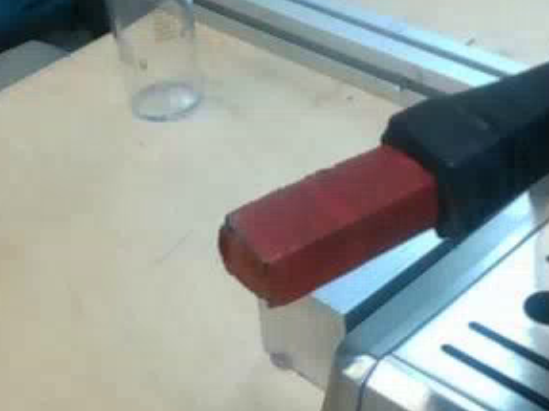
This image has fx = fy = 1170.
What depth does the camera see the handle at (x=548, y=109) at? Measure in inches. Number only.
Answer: 11.2
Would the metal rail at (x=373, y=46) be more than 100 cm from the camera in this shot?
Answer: no
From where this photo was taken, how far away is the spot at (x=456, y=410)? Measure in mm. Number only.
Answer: 400
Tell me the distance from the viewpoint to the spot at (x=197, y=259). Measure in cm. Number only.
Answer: 56.4
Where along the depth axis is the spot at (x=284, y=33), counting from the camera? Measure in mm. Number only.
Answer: 704
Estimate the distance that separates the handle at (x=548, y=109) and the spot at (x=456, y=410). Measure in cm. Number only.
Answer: 14.7
